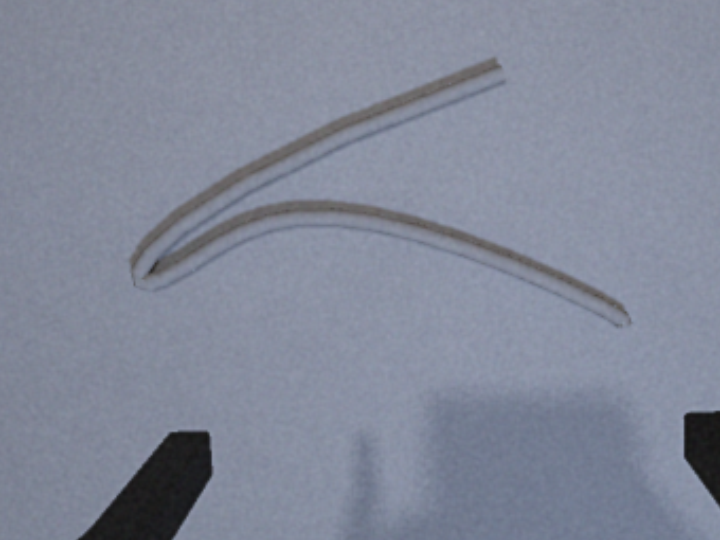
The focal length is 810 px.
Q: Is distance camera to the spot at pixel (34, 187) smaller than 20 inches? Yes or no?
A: yes
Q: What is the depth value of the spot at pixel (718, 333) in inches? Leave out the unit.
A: 12.5
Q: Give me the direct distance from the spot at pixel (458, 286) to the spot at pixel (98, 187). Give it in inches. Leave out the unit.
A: 5.7
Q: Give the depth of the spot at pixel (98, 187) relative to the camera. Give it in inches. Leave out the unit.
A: 12.8
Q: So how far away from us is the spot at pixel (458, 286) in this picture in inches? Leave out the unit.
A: 12.7
